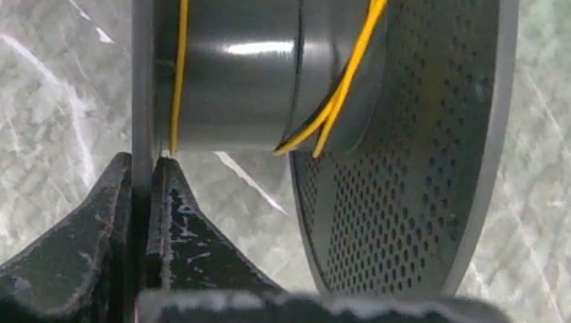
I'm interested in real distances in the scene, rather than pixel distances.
distance from the spot at (370, 231) to the spot at (181, 55) is roughly 7 cm
By my estimate, the spot at (219, 52) is 17 cm from the camera.
Between the spot at (558, 316) and the spot at (522, 183), the distance is 6 cm.
The estimated depth of the spot at (370, 231) from the camera is 18 cm.
The range from the camera to the spot at (558, 316) is 33 cm.
